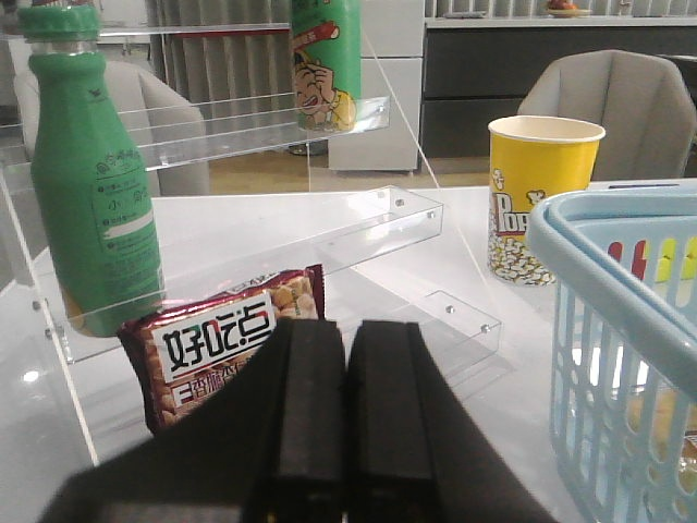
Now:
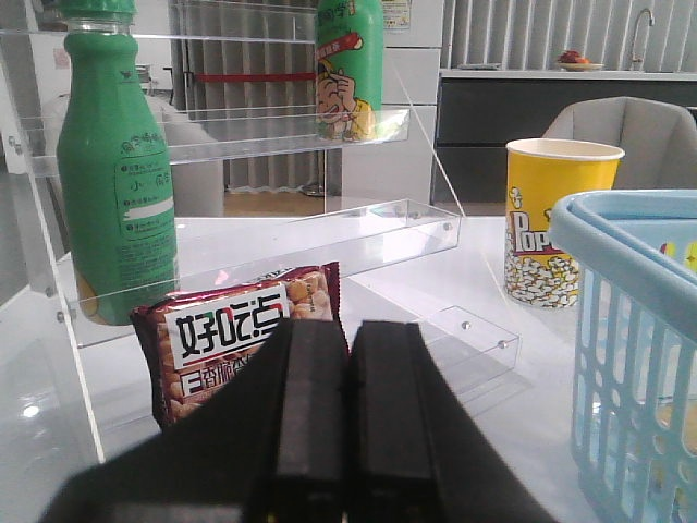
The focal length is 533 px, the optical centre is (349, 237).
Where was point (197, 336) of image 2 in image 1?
[185, 349]
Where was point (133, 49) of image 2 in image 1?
[100, 67]
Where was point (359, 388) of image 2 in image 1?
on the gripper
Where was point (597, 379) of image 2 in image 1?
[573, 378]
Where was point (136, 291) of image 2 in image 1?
[122, 305]
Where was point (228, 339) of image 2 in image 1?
[215, 350]
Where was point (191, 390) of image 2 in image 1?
[182, 401]
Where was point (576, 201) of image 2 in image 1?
[552, 206]
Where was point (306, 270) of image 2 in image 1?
[290, 275]
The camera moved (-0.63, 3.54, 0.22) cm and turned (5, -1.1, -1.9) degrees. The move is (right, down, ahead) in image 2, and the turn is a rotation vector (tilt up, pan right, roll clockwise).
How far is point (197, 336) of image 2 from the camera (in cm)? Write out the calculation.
Same point in image 1: (185, 349)
Lens distortion: small
Corrected for the turn = (185, 349) rotated by (-5, 1.1, 1.9) degrees = (188, 392)
Parallax in y = 392 − 336 = 56 px
Pixels from centre = 392 − 237 = 155 px
Depth = (focal length × move down − pixels from centre × move ahead) / parallax = (533 × 3.54 − 155 × 0.22) / 56 = (1886.82 − 34.1) / 56 = 1852.72 / 56 = 33.1 cm
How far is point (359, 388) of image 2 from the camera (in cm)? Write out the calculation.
Same point in image 1: it moves with the camera, so can't triangulate
Estimated depth ≈ 8.8 cm
